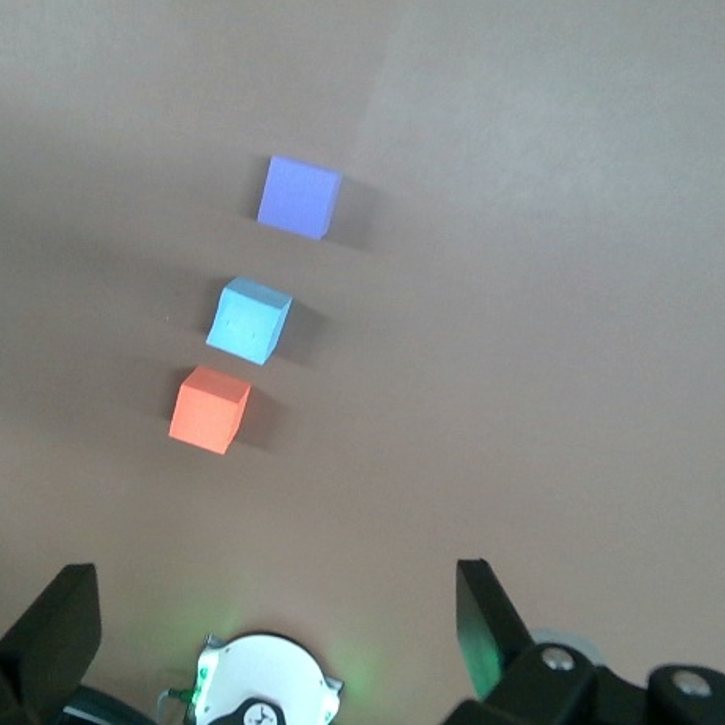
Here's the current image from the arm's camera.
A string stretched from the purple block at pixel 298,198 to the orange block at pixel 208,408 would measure 9.0 in.
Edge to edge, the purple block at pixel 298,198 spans 2.6 in.
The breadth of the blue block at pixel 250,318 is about 2.6 in.
